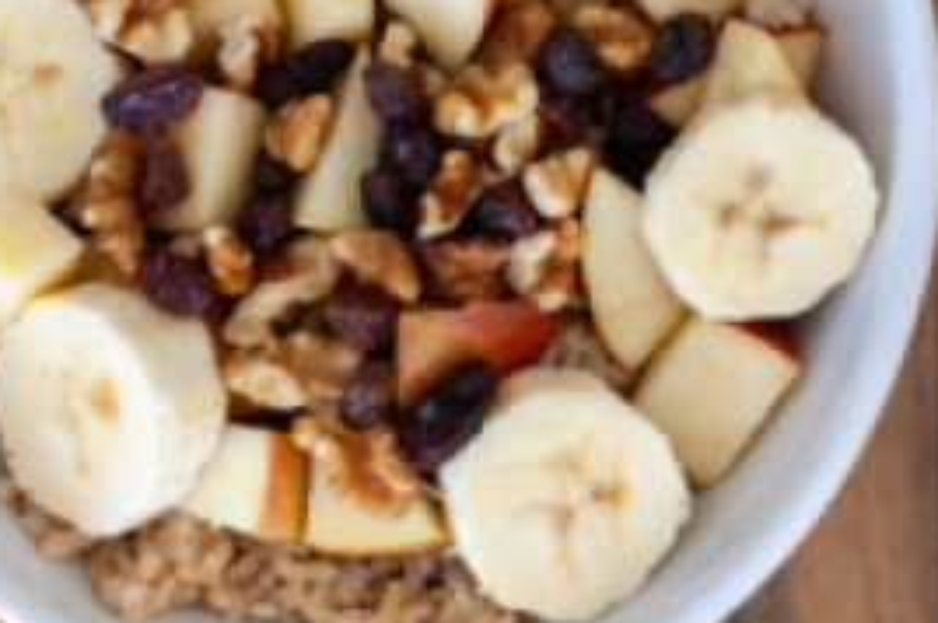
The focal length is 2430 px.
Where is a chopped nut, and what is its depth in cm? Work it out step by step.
Location: (362, 467)
Endpoints: (295, 425), (414, 498)
Span in pixels = sqrt((414 - 295)^2 + (498 - 425)^2) = 140 px
Real span ≈ 1.8 cm
Distance = focal length * real span / span in pixels = 2430 * 1.8 / 140 = 31.2 cm
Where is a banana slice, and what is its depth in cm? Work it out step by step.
Location: (565, 498)
Endpoints: (561, 621), (565, 372)
Span in pixels = sqrt((565 - 561)^2 + (621 - 372)^2) = 249 px
Real span ≈ 3.2 cm
Distance = focal length * real span / span in pixels = 2430 * 3.2 / 249 = 31.2 cm
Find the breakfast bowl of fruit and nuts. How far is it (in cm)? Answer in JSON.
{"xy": [362, 155], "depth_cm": 32.5}
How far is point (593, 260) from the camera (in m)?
0.323
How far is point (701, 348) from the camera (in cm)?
32.2
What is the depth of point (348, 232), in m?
0.321
